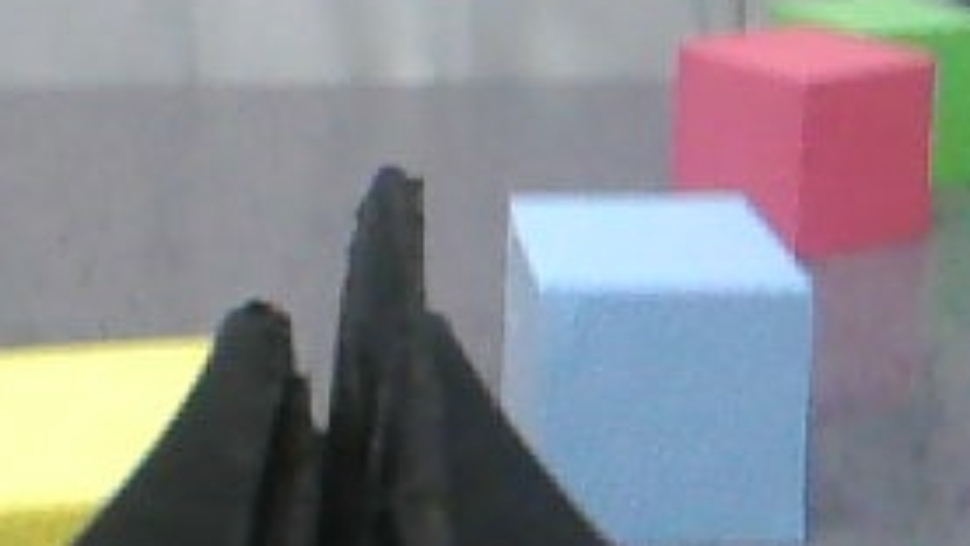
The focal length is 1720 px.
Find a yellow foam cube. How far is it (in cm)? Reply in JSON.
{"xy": [5, 449], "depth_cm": 29.0}
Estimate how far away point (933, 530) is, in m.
0.387
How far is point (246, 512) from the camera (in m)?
0.085
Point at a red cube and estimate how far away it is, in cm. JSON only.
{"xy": [796, 117], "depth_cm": 55.0}
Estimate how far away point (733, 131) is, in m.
0.576
